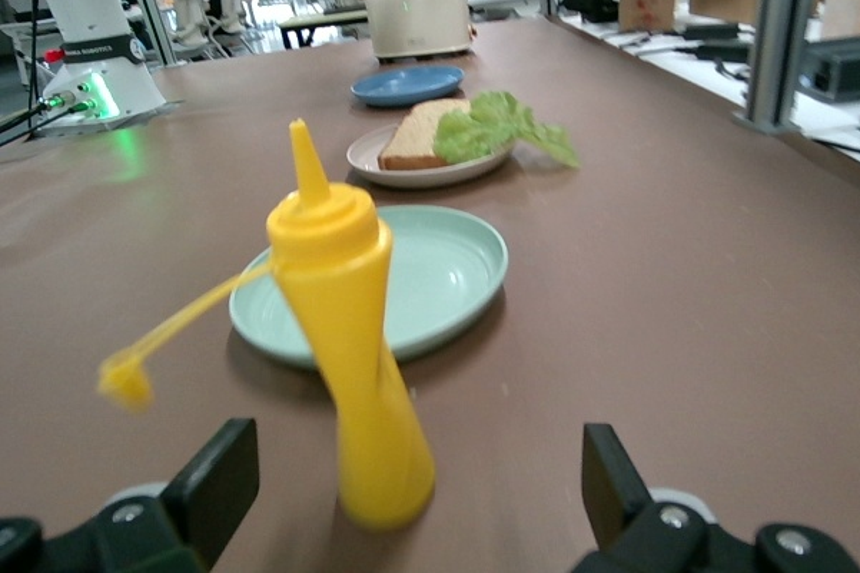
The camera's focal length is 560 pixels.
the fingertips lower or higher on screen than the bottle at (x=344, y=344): Lower
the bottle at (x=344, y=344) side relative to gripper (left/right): Left
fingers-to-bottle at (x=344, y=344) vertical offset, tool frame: 1.5 cm up
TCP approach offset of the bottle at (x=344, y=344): 3.9 cm
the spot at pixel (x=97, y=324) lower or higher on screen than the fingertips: Higher
